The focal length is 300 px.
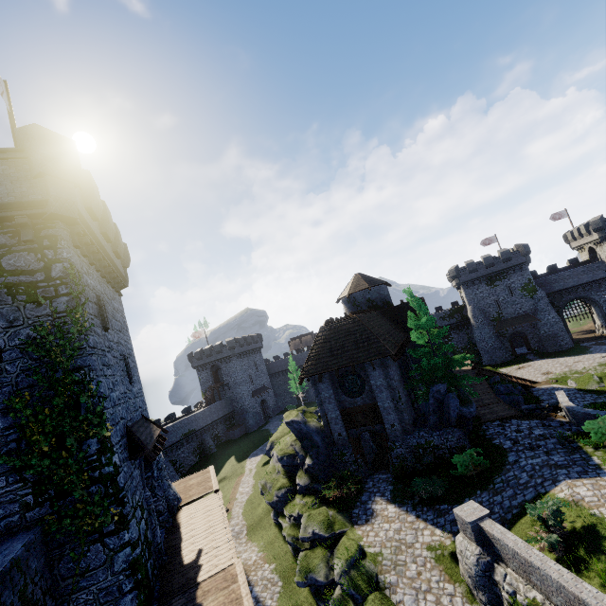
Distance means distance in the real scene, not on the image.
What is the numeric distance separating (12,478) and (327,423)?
1690 centimetres

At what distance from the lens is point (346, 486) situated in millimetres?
18391

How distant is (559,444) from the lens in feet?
48.5

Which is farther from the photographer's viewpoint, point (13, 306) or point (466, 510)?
point (466, 510)

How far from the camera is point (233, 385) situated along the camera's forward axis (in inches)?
2259

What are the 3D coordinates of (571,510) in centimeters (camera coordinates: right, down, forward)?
(954, 738, 1077)

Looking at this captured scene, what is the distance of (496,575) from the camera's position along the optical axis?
420 inches

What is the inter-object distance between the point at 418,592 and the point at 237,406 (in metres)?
48.5

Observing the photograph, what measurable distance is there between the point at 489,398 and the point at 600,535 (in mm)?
14472

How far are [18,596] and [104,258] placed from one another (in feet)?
42.4

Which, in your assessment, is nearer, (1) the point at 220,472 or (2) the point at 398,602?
(2) the point at 398,602

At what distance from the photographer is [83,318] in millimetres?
10719

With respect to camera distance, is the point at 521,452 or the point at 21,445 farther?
the point at 521,452

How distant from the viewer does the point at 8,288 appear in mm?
10227

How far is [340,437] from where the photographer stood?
21.4 meters

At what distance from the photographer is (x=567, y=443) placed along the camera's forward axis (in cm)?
1462

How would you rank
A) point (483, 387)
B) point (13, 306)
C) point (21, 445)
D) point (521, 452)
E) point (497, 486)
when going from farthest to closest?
point (483, 387)
point (521, 452)
point (497, 486)
point (13, 306)
point (21, 445)

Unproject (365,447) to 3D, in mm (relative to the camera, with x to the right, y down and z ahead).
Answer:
(4679, 10730, 22516)

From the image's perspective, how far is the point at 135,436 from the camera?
1249 centimetres

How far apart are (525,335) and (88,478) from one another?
58.3 metres

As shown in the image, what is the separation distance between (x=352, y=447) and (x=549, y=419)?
38.6ft

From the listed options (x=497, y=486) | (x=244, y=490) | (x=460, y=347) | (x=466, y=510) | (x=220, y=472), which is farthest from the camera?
(x=460, y=347)

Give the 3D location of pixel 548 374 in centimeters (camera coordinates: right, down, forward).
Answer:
(2924, 851, 3606)
